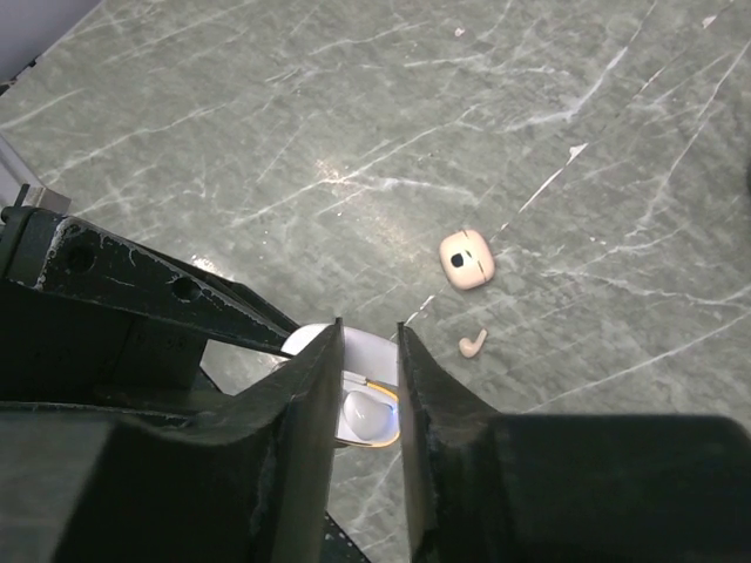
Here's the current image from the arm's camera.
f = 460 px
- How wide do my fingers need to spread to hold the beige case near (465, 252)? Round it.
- ~4 centimetres
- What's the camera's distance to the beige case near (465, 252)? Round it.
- ~43 centimetres
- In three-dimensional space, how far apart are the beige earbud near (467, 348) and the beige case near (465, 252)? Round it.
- ~9 centimetres
